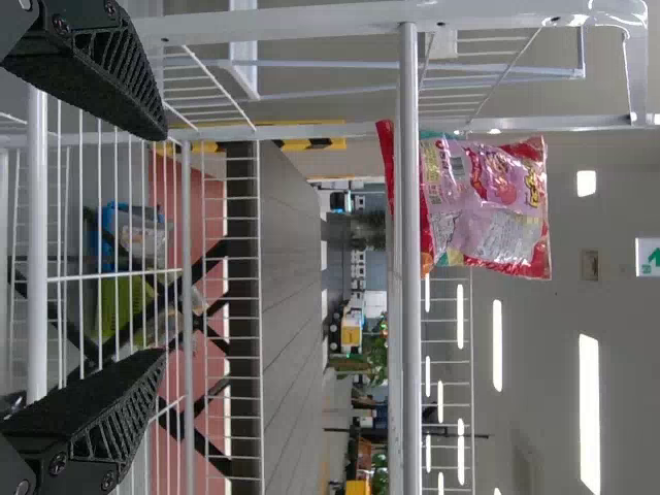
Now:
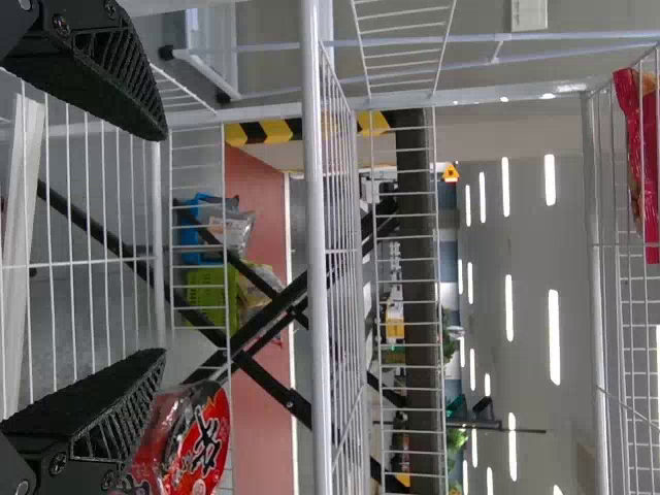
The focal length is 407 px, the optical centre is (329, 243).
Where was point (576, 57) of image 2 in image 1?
[517, 86]
